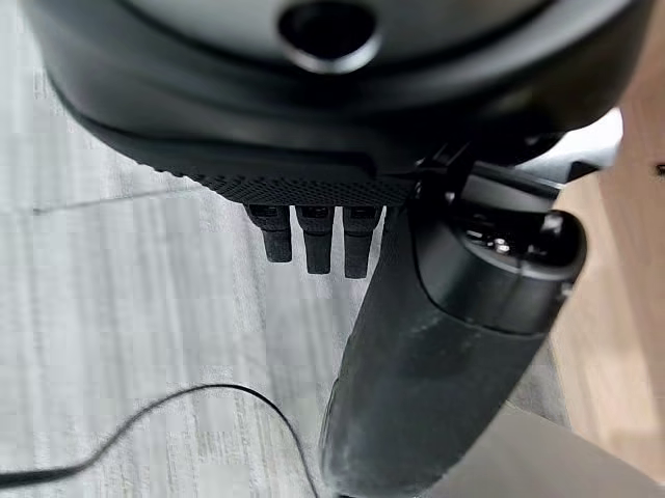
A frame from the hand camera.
Q: Where along the depth axis is the spot at 195,361, counting from the camera?
A: Approx. 46.0 cm.
Q: Where along the depth axis is the spot at 601,339, counting from the camera?
A: Approx. 46.9 cm.
Q: Where along the depth axis is the spot at 28,278, counting from the camera?
A: Approx. 46.6 cm.
Q: Where along the depth axis is the spot at 417,407, counting from the camera?
A: Approx. 6.9 cm.
Q: Where along the depth axis is the spot at 556,415, counting from the camera?
A: Approx. 46.2 cm.
Q: Where along the depth axis is the spot at 136,227, counting from the camera?
A: Approx. 47.8 cm.
